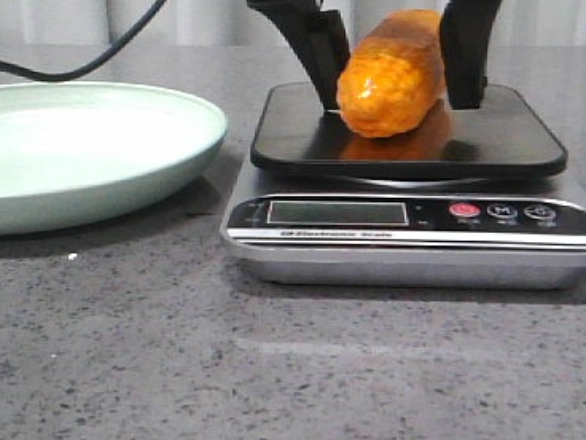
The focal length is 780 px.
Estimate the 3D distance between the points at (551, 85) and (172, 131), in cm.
51.7
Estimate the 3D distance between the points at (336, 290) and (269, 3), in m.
0.140
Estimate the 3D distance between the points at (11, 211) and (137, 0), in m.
0.540
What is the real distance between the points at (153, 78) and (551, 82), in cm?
42.0
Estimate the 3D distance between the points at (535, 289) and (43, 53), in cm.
62.4
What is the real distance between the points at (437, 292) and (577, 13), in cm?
57.8
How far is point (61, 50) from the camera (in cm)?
76.6
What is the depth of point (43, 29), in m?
0.760
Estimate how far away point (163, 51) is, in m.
0.805
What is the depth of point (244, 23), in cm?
82.2
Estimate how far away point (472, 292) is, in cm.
28.8
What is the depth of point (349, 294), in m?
0.292
